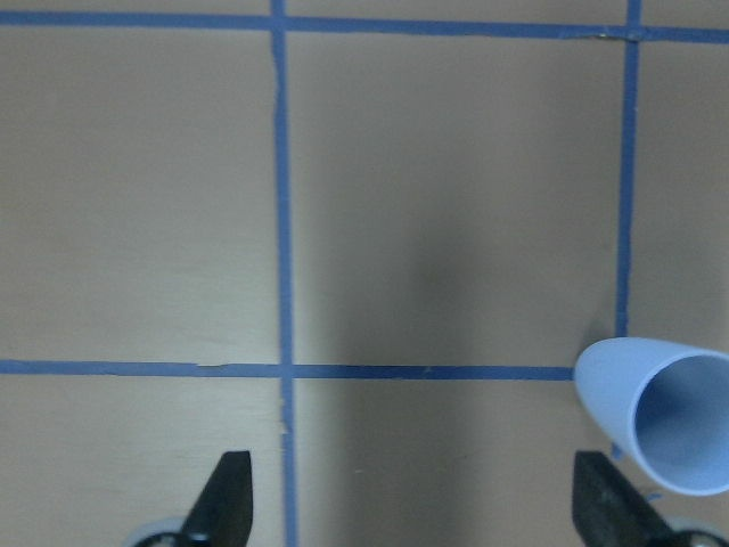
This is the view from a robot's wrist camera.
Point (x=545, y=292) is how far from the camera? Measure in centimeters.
37.9 cm.
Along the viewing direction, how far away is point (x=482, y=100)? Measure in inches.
14.5 in.
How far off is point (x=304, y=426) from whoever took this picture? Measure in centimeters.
38.5 cm.
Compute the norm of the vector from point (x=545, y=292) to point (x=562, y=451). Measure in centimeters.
11.9 cm.
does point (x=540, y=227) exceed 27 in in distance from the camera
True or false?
False.
